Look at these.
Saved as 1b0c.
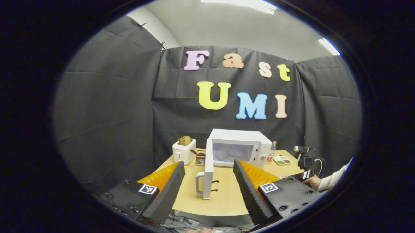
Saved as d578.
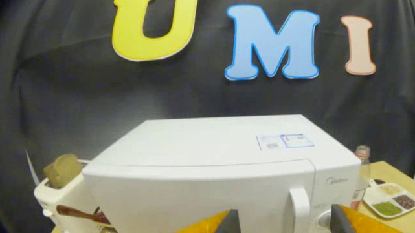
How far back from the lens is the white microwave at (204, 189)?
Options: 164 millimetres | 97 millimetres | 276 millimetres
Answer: 276 millimetres
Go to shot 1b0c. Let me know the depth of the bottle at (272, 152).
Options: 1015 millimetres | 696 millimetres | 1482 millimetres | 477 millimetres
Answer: 696 millimetres
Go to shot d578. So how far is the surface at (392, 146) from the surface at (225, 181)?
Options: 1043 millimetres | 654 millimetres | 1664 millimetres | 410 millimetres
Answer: 1043 millimetres
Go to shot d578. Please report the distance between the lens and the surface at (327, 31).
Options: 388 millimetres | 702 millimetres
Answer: 702 millimetres
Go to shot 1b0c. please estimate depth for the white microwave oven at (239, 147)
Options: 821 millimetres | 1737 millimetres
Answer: 821 millimetres
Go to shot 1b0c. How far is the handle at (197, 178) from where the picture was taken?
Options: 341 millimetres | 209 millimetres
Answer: 341 millimetres
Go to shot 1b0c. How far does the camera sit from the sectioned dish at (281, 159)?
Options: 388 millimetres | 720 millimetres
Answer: 720 millimetres
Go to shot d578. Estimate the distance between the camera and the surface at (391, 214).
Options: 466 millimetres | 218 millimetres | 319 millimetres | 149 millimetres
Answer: 319 millimetres
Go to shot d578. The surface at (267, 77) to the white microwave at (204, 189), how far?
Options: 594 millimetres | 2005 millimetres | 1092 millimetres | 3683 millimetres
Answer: 594 millimetres
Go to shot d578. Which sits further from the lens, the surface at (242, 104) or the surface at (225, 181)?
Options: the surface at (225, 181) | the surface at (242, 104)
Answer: the surface at (242, 104)
